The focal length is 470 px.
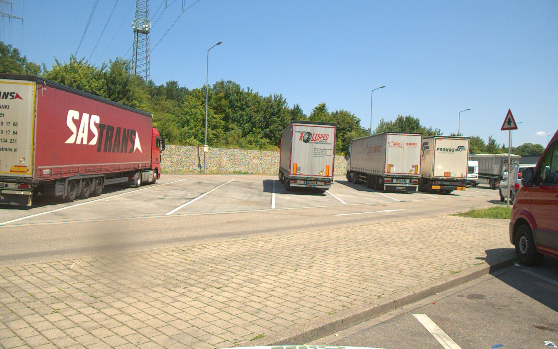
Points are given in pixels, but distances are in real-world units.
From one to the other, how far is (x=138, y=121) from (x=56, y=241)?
16477mm

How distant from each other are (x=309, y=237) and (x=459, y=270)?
11.0 ft

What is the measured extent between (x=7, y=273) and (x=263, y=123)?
53.5 metres

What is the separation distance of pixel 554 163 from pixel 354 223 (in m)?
6.61

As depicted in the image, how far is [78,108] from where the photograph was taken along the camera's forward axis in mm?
17604

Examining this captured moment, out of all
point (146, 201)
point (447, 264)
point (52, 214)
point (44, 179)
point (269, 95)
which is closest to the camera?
point (447, 264)

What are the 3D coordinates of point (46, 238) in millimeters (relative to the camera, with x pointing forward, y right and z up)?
(9871, -4988, -1341)

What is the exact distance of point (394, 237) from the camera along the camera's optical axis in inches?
398

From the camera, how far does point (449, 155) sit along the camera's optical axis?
1305 inches

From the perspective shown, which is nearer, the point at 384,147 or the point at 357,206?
the point at 357,206

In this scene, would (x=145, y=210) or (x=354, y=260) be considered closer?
(x=354, y=260)

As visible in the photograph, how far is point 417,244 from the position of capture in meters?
9.30

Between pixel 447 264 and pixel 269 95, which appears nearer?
pixel 447 264

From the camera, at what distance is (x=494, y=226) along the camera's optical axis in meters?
12.5

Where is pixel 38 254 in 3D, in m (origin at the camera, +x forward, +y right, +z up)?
(7.84, -4.09, -1.31)

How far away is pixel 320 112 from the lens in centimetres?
6998

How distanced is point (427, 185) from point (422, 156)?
3.39 m

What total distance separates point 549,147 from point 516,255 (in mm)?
1980

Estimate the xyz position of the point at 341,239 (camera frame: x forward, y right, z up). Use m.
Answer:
(9.57, 1.17, -1.32)

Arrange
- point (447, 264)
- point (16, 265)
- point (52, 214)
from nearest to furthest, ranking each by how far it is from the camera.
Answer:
point (16, 265) < point (447, 264) < point (52, 214)

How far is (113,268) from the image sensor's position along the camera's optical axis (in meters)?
6.43

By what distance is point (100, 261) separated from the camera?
22.2 ft

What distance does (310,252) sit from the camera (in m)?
8.12
